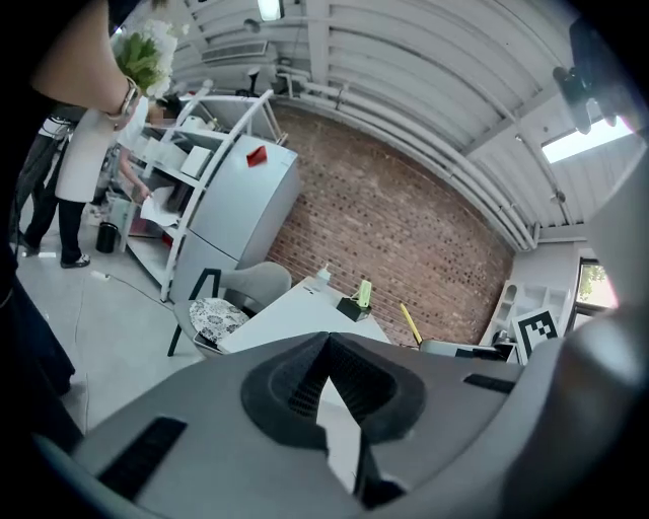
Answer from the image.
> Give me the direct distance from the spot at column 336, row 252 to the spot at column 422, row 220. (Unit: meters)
1.07 meters.
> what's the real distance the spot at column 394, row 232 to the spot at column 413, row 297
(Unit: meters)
0.77 meters.
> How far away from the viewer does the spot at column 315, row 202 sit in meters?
1.56 meters.
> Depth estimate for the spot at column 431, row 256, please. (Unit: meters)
1.59 meters.
